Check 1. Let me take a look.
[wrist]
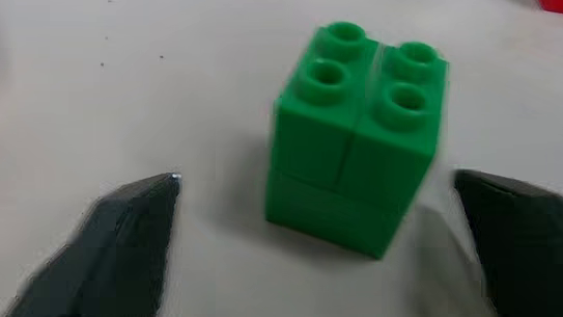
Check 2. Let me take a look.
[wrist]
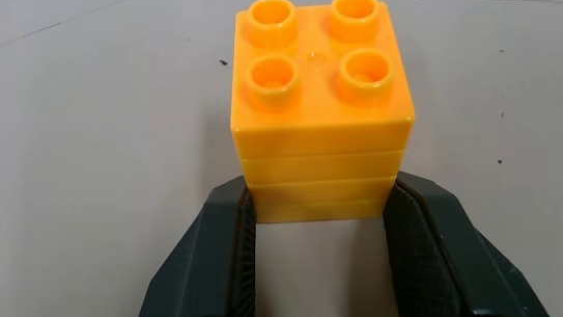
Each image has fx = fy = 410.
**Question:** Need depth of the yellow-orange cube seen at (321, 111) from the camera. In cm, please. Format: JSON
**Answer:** {"answer_cm": 7.4}

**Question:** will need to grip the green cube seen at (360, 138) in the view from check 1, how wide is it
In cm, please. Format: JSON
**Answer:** {"answer_cm": 3.2}

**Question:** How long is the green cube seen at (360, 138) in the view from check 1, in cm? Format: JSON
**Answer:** {"answer_cm": 5.0}

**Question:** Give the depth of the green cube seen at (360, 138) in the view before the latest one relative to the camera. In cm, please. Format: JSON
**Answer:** {"answer_cm": 8.2}

